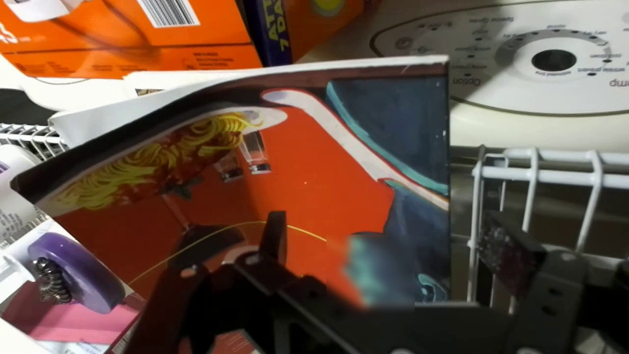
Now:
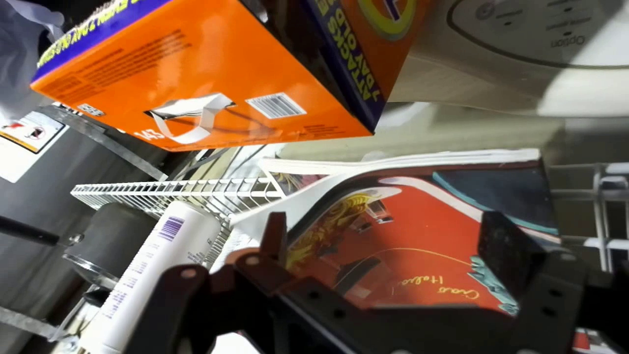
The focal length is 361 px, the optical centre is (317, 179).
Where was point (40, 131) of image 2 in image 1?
out of view
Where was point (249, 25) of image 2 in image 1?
out of view
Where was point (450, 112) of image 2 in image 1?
hidden
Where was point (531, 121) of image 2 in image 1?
hidden
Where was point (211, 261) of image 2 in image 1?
[29, 231]
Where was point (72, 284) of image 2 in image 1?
out of view
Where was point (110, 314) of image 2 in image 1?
out of view
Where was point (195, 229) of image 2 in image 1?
hidden
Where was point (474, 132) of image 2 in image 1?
hidden
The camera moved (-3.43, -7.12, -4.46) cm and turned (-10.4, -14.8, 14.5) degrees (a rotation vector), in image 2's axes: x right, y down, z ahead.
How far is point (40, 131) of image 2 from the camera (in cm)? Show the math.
Match in image 1: out of view, so can't triangulate
Depth ≈ 97.5 cm
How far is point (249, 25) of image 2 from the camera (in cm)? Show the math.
Match in image 1: out of view, so can't triangulate
Depth ≈ 18.5 cm
